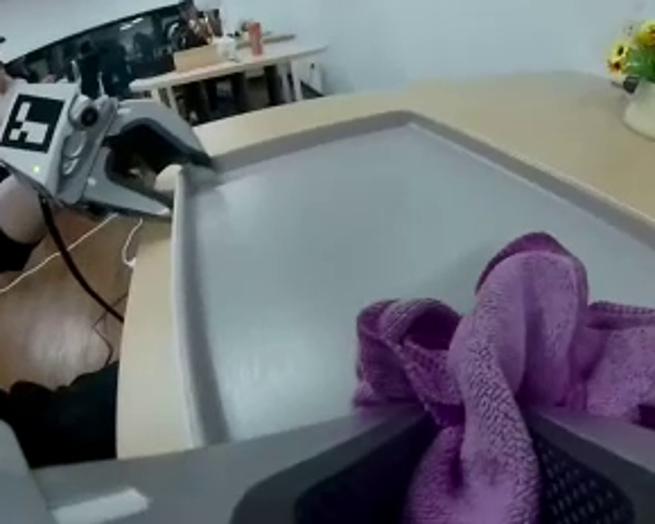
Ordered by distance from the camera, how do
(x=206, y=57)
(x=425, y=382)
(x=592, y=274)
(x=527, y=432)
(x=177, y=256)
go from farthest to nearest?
(x=206, y=57), (x=177, y=256), (x=592, y=274), (x=425, y=382), (x=527, y=432)

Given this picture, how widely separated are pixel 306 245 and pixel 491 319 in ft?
0.510

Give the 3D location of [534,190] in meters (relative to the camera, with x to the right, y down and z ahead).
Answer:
(0.154, -0.055, 0.224)

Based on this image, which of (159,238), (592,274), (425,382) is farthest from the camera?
(159,238)

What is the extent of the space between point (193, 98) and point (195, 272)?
199.9 cm

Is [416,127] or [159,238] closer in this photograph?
[159,238]

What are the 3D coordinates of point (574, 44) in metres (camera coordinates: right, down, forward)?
(0.620, -0.615, 0.650)

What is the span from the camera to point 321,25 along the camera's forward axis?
8.444 ft

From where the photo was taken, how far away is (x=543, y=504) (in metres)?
0.063

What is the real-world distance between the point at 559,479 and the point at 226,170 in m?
0.356

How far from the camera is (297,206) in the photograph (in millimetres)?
272

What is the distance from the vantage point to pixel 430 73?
1.426 metres

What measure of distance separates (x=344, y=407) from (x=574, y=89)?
0.746 metres

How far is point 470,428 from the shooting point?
0.078 meters

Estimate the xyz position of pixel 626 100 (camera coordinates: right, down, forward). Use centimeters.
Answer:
(55.9, -33.0, 44.6)

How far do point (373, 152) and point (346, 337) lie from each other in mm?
219

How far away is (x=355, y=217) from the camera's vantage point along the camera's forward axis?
244mm

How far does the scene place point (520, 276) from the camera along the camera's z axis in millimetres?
99

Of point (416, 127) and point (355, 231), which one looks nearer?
point (355, 231)

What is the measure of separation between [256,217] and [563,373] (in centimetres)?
23.2

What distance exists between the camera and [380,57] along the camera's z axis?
1.856 m

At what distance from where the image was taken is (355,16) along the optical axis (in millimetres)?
1973
